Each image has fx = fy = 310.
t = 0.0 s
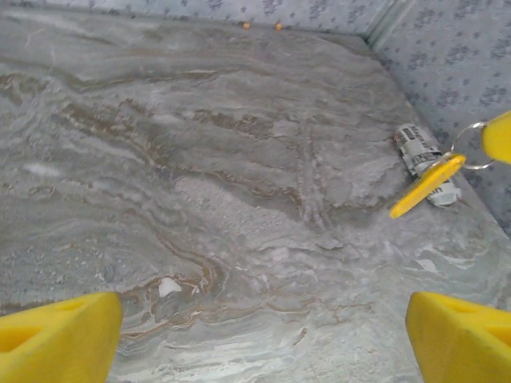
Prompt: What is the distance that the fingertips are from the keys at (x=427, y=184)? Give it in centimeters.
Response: about 12.3 cm

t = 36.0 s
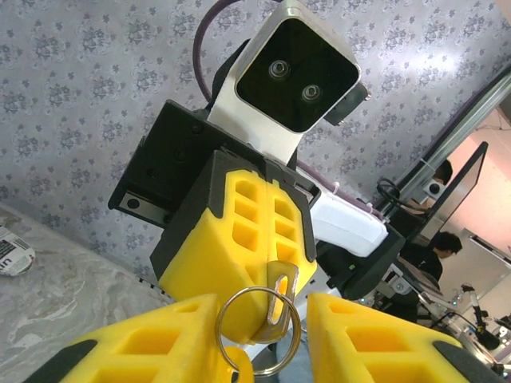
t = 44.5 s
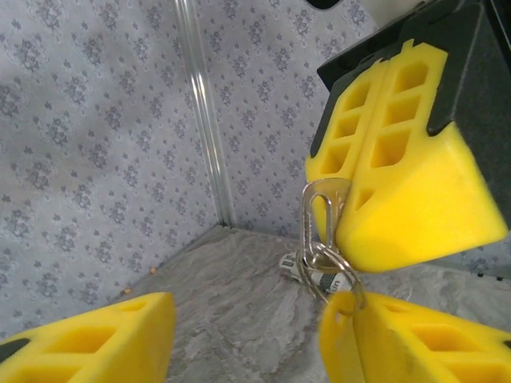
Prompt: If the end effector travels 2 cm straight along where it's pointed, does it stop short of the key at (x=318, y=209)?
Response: no

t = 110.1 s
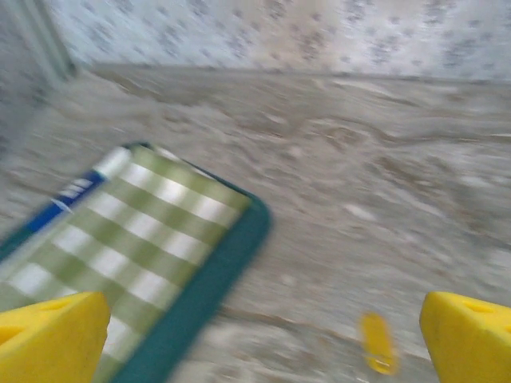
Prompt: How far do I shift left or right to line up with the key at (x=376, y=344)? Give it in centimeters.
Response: right by 9.7 cm

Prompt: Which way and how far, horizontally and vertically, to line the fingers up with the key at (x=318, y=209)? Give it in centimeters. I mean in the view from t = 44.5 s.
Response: right by 1.5 cm, up by 2.9 cm

